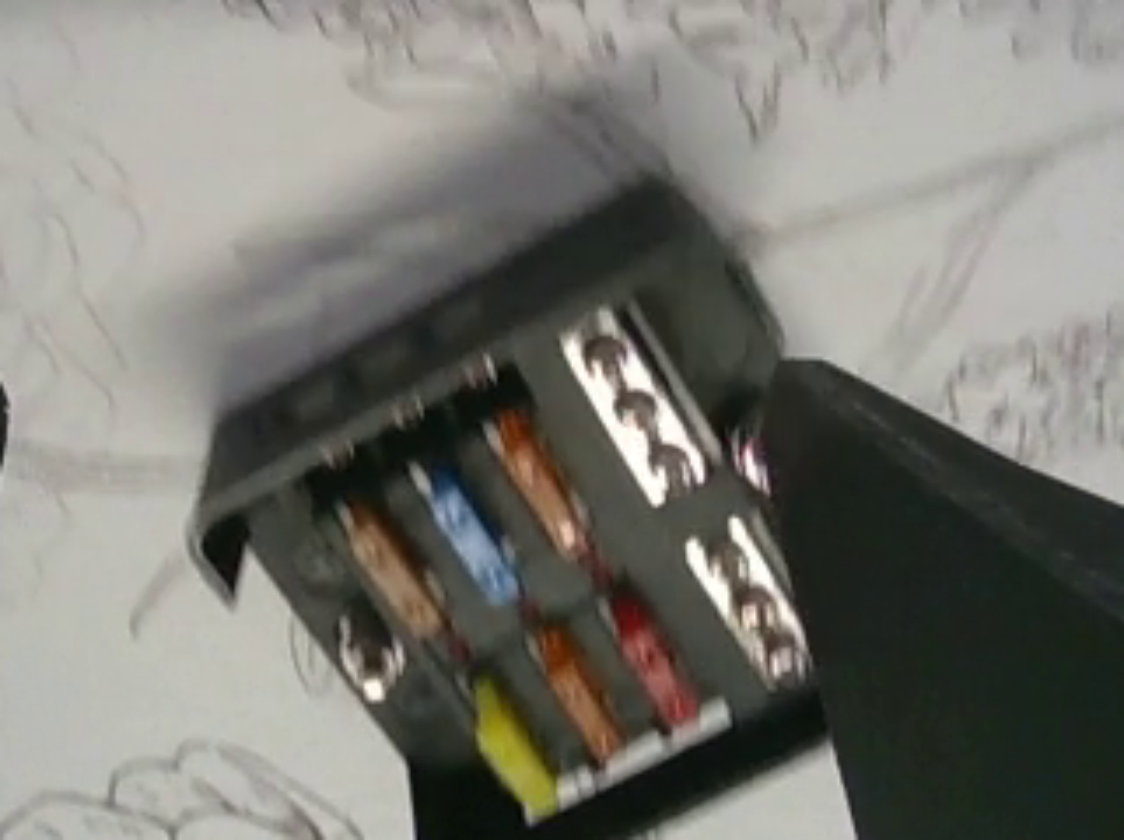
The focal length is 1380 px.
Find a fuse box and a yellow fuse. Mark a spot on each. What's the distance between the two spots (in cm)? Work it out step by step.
Fuse box: pixel (509, 502), depth ≈ 19.5 cm
Yellow fuse: pixel (502, 740), depth ≈ 20.4 cm
Offset in the image plane ≈ 3.8 cm
Depth offset = 20.4 - 19.5 = 0.9 cm
Total distance = sqrt(offset in the image plane^2 + depth offset^2) = sqrt(3.8^2 + 0.9^2) = 3.9 cm
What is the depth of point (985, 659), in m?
0.092
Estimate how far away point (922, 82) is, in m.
0.211
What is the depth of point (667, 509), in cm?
19.4
